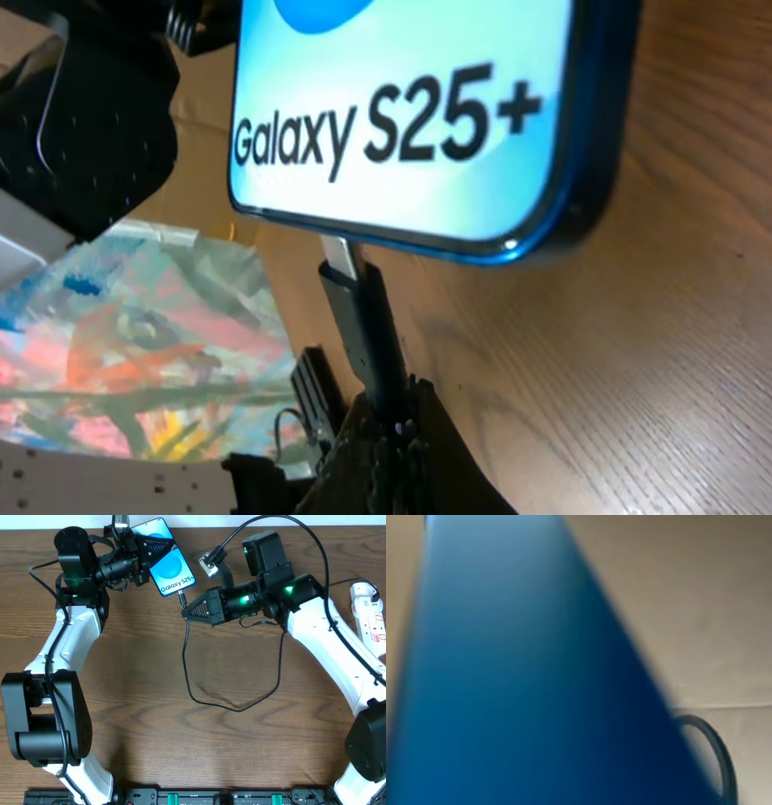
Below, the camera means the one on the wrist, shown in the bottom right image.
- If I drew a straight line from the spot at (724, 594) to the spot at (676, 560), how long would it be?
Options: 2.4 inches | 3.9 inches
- 3.9 inches
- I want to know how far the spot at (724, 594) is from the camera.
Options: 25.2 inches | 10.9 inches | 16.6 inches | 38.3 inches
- 38.3 inches
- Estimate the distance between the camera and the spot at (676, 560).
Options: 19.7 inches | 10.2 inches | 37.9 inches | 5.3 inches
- 37.9 inches
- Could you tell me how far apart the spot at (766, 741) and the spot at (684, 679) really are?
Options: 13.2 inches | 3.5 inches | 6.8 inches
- 6.8 inches
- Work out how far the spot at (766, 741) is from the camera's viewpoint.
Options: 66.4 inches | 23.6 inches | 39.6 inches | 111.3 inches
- 39.6 inches
